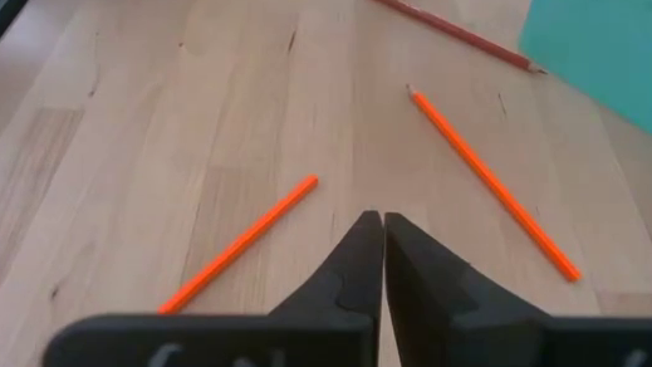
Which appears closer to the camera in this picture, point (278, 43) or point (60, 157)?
point (60, 157)

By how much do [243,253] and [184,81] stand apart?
0.496ft

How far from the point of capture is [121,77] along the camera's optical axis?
31.5cm

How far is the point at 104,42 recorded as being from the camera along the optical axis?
33.6 centimetres

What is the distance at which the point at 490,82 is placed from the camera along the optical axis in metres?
0.314

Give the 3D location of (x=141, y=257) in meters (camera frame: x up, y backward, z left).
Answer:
(-0.042, -0.239, 0.105)

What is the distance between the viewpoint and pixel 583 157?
0.904ft

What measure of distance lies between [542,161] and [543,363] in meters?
0.273

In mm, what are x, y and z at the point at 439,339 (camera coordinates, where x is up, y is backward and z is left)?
(-24, -63, -18)

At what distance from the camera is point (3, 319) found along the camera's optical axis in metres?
0.222

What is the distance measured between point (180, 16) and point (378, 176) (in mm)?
230

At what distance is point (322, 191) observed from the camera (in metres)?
0.262

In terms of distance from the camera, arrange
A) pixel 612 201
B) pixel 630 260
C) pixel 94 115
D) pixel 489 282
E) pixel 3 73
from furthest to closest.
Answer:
pixel 3 73, pixel 94 115, pixel 612 201, pixel 630 260, pixel 489 282

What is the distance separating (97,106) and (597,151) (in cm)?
36.0

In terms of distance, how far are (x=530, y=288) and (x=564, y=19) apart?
202mm

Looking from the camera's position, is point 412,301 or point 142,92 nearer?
point 412,301

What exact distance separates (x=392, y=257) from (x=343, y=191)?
0.570 feet

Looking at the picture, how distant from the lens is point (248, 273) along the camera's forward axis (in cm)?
23.4

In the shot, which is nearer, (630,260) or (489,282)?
(489,282)

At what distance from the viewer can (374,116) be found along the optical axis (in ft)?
0.969

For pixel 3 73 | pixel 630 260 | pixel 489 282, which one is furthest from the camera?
pixel 3 73

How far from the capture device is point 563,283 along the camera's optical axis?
22.9 centimetres

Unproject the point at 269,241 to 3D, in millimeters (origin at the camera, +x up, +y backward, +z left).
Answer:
(-34, -244, 33)
